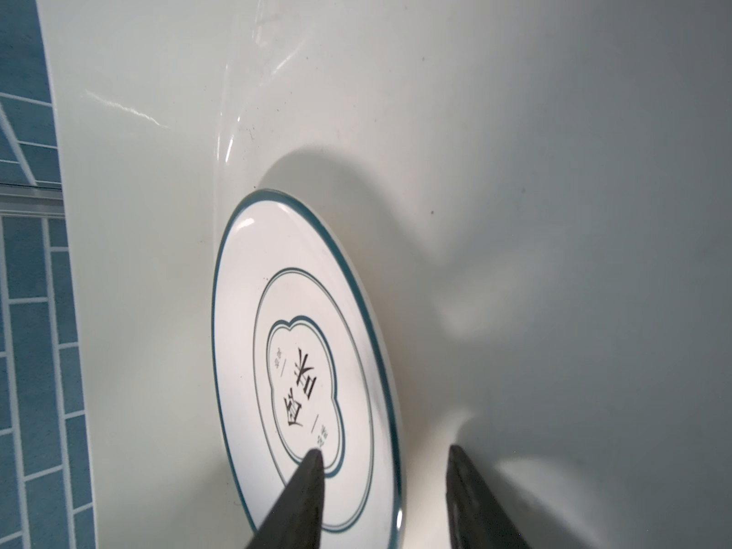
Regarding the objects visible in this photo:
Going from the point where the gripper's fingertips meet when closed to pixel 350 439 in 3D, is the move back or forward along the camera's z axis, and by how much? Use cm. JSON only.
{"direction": "forward", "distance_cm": 2.8}

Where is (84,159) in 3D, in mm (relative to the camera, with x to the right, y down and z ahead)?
(-138, -53, 161)

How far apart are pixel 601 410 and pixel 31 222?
63.2 centimetres

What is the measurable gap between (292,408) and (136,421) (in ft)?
0.350

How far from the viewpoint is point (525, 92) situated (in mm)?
68

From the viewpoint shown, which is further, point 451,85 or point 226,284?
point 226,284

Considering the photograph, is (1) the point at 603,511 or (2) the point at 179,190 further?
(2) the point at 179,190

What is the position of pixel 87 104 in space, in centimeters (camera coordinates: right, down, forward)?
(-13.0, -7.4, 15.4)

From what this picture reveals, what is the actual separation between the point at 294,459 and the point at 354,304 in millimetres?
107

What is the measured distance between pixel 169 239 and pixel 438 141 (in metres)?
0.170

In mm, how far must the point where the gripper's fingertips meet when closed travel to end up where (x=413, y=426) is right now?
17

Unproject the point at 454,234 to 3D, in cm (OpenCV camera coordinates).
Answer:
(2.4, -1.0, 8.5)

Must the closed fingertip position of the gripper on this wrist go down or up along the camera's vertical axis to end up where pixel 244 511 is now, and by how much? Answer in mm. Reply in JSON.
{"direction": "down", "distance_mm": 95}

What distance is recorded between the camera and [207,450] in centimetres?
21.2

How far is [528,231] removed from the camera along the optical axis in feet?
0.229

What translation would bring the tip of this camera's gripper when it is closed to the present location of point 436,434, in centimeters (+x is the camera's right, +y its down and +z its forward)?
(1.9, -0.7, 0.2)

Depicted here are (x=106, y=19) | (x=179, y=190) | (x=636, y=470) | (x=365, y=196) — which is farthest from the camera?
(x=179, y=190)

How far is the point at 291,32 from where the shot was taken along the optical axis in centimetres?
13.1

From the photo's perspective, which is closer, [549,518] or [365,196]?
[549,518]

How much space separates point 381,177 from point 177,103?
0.130 meters

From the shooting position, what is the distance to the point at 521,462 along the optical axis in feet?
0.243

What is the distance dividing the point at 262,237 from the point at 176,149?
0.070 metres

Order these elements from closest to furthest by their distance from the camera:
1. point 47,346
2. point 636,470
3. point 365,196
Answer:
point 636,470 → point 365,196 → point 47,346

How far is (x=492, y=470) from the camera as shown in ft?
0.263

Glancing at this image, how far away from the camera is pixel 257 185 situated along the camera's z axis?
0.600ft

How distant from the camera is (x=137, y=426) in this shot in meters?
0.191

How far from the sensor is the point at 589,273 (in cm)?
6.1
